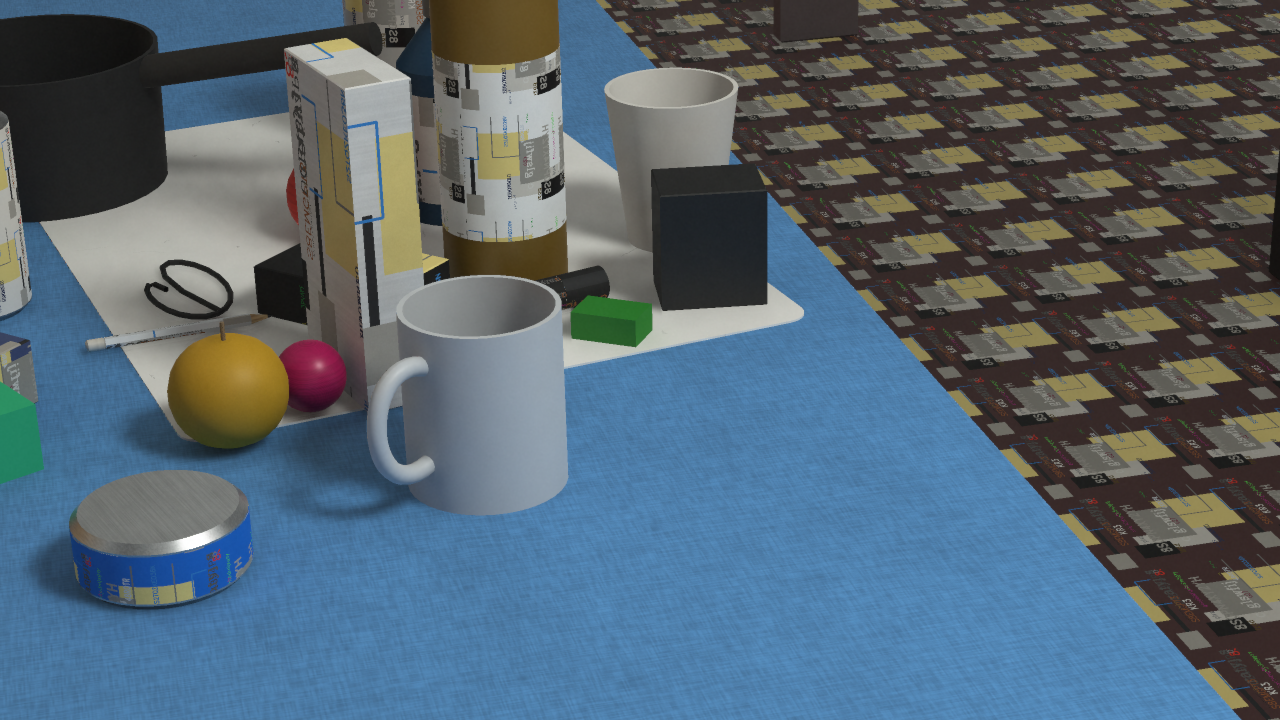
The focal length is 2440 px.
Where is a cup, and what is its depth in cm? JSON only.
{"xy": [666, 132], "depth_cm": 150.2}
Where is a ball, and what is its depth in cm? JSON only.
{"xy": [313, 375], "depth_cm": 131.9}
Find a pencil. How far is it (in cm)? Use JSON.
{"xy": [172, 331], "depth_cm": 143.8}
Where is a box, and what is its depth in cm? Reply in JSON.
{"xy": [709, 236], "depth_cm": 144.4}
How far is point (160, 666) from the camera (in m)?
1.102
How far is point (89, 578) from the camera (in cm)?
115.1
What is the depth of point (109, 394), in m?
1.373
